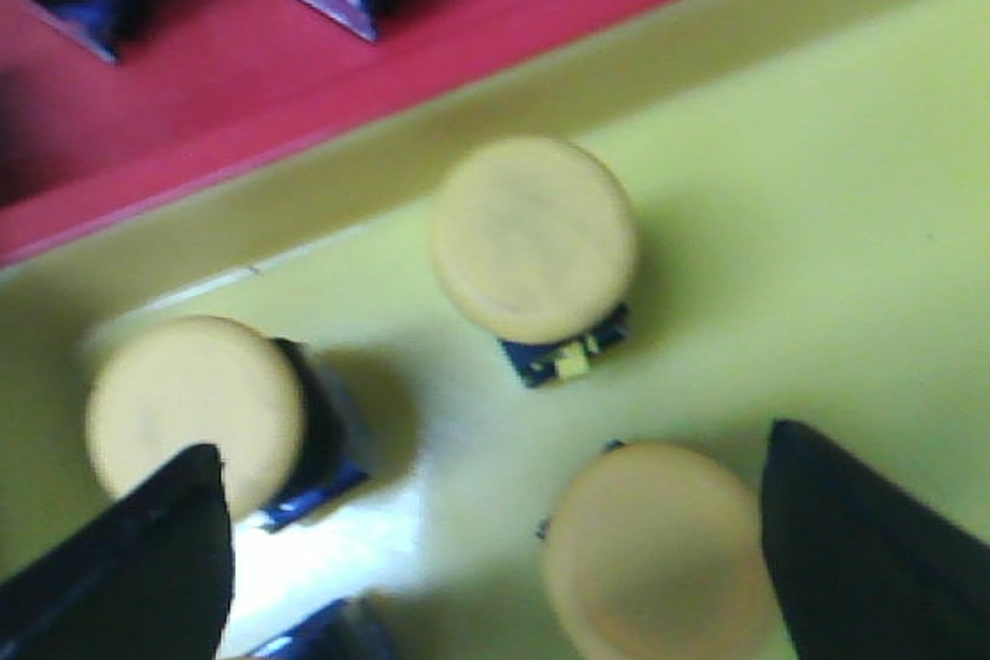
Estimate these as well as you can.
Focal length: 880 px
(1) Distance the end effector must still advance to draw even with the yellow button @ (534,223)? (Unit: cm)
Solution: 5.2 cm.
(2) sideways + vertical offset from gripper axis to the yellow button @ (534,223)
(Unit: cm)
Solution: Right 0.5 cm and up 2.2 cm.
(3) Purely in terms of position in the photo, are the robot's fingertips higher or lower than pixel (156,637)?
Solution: Higher.
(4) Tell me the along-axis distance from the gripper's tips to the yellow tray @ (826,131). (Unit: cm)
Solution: 13.5 cm.
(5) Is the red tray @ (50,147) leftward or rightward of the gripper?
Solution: Left.
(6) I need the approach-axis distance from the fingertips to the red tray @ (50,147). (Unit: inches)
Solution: 5.9 in.
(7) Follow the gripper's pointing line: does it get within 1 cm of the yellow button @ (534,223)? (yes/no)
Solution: No.
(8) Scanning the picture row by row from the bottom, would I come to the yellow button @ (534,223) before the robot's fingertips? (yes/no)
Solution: No.
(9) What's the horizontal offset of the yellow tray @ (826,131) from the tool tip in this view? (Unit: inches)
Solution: Right 3.4 in.
